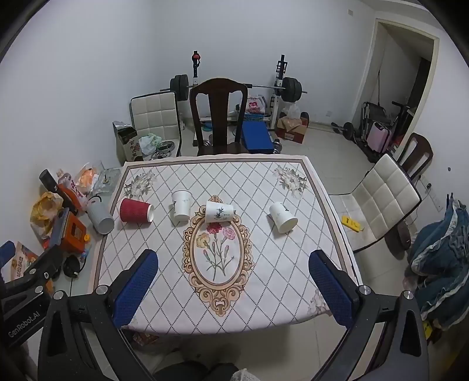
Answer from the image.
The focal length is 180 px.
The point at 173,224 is 0 mm above the tabletop.
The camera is 515 mm above the tabletop.
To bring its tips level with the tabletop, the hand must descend 391 mm.
